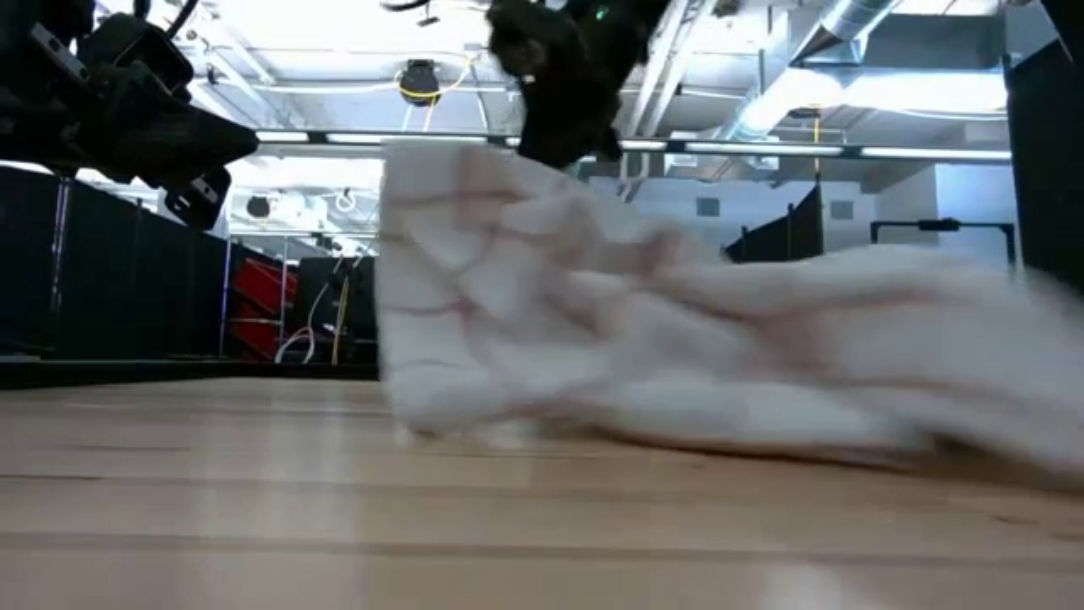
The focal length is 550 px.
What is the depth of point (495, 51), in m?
0.437
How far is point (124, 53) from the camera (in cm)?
37.2
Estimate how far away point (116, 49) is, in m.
0.368
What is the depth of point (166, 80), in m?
0.406
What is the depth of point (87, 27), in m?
0.325
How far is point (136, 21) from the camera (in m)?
0.379
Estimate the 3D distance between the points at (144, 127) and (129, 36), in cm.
7.3
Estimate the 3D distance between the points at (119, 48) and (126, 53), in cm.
0.5
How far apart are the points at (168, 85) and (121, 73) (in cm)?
6.7
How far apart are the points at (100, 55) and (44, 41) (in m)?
0.070
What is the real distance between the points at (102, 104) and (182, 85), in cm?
9.1
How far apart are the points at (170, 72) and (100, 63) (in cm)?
5.2
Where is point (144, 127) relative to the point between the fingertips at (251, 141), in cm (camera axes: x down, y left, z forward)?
-0.5, 6.2, -1.2
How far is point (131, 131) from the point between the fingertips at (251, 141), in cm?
6.7
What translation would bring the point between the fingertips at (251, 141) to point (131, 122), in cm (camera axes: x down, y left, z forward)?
-0.6, 6.5, -2.1
